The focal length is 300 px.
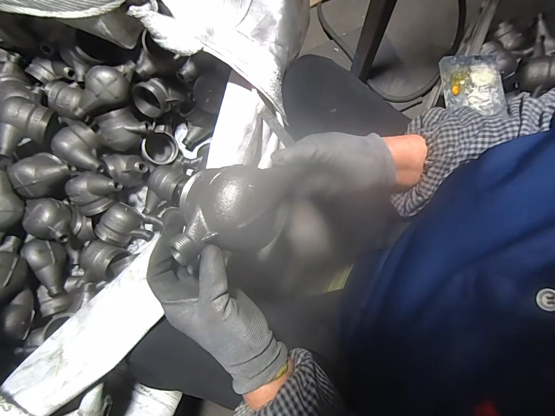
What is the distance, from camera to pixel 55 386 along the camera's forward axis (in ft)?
1.203

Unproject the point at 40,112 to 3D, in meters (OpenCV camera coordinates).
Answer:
(-0.465, -0.187, 0.593)

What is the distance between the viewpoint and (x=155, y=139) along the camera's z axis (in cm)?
74.5

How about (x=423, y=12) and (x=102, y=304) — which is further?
(x=423, y=12)

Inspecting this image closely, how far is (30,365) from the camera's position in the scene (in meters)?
0.404

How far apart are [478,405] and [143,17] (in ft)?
1.877

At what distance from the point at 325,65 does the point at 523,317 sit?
387mm

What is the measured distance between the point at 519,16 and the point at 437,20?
25.2 cm

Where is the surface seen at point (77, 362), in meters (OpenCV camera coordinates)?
(-0.259, 0.200, 0.390)

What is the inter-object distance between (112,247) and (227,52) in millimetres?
479

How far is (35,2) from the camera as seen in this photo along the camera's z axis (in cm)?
50.5

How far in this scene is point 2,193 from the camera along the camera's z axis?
1.859 ft

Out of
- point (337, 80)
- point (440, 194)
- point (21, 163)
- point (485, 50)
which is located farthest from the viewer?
point (485, 50)

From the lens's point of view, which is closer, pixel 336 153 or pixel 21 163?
pixel 336 153

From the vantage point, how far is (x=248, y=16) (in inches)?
17.48

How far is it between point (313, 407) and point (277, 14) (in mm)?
463

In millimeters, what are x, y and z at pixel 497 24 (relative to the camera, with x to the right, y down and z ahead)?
(537, -447, 735)

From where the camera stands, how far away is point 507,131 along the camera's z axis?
0.306 meters

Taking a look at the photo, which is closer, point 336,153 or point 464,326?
point 464,326

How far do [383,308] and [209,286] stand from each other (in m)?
0.156

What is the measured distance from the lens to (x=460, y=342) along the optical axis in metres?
0.178

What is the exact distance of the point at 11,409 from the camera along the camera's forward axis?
13.23 inches

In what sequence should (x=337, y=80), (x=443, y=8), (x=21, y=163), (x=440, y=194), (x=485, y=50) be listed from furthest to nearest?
(x=443, y=8)
(x=485, y=50)
(x=21, y=163)
(x=337, y=80)
(x=440, y=194)
